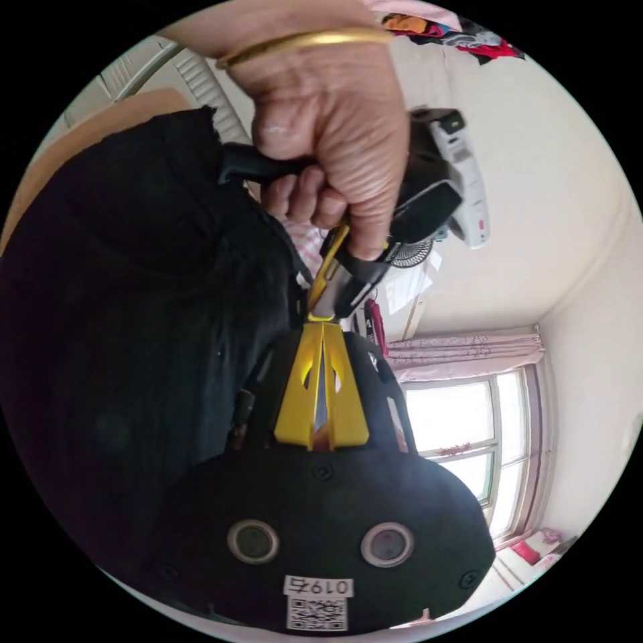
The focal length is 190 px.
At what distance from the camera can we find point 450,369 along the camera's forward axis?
2685 millimetres

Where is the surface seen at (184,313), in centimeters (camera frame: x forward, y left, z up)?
(16.6, 14.3, 1.4)

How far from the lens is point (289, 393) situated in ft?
0.240

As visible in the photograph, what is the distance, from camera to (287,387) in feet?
0.246

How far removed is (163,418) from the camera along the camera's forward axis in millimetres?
131

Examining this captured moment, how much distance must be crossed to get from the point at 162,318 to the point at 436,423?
3.989 meters

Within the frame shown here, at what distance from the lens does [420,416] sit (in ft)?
9.917

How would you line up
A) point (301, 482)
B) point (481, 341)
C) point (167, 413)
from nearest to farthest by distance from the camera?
point (301, 482), point (167, 413), point (481, 341)

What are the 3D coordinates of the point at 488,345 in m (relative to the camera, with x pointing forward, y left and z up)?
(2.567, -3.014, -0.350)

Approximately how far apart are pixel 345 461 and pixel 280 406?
3.2 centimetres

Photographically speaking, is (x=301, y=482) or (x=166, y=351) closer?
(x=301, y=482)

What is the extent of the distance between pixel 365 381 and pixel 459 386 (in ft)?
13.183

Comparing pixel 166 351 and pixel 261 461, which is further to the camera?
pixel 166 351

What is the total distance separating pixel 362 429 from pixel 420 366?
130.71 inches

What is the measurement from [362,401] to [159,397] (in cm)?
18.6

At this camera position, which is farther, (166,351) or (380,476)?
(166,351)

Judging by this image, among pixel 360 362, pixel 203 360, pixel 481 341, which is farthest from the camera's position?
pixel 481 341

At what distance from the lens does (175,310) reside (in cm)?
15.7

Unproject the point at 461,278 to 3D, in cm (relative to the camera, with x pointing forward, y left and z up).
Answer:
(176.4, -161.8, 55.3)

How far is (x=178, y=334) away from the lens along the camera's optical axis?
15.8 cm

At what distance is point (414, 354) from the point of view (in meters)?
2.965

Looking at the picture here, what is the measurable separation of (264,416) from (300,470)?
0.026m

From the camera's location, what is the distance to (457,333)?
292.4cm
